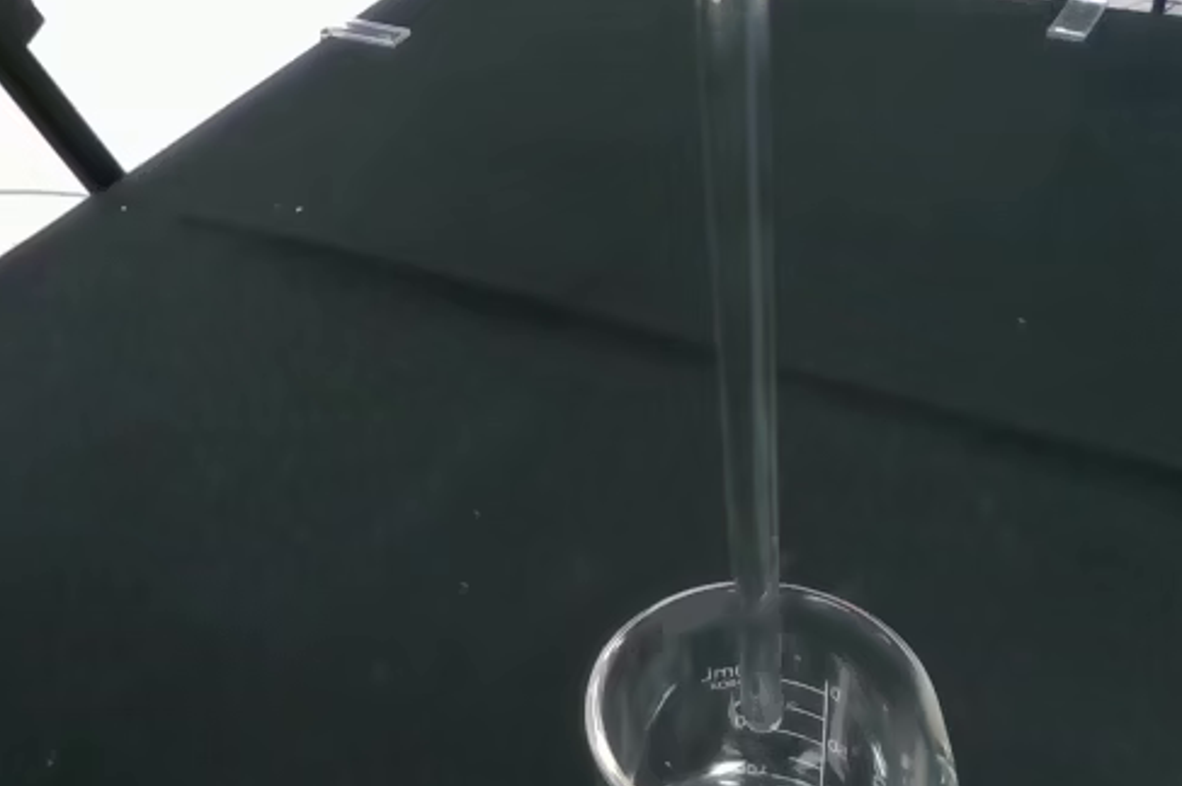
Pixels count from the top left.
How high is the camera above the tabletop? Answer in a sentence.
The camera is at 32.5 centimetres.
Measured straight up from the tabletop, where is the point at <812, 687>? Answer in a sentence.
Its height is 7.7 centimetres.
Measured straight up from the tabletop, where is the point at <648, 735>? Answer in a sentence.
It's 7.4 centimetres up.
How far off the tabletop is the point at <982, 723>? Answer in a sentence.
It's 0.0 centimetres up.
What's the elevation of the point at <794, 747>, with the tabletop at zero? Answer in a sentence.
Its height is 5.7 centimetres.
